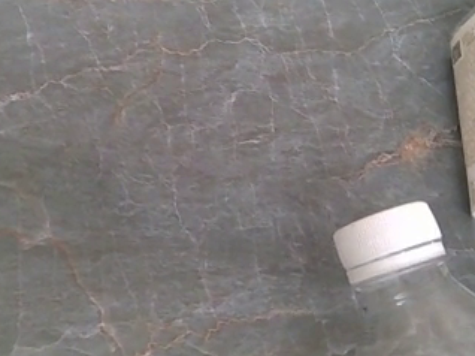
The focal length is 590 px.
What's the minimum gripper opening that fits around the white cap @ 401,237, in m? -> about 0.018 m
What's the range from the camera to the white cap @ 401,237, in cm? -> about 17.8 cm
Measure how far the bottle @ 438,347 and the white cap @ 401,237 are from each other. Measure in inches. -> about 1.3 in
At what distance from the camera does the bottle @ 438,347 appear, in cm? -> about 16.8 cm
